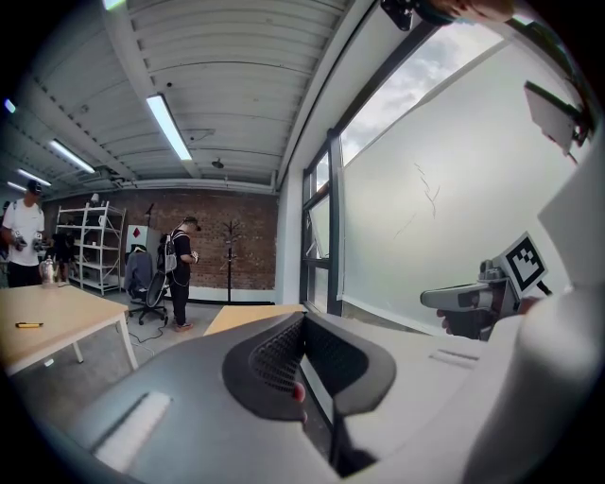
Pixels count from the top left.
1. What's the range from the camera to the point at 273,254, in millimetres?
It's about 3173 mm away.
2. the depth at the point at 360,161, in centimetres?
108.4 cm.
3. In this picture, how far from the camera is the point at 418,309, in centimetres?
It's about 57.5 cm away.
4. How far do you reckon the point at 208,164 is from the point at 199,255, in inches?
~76.0 in
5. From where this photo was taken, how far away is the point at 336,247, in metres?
1.256 m, roughly.
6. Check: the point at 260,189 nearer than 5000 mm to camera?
yes
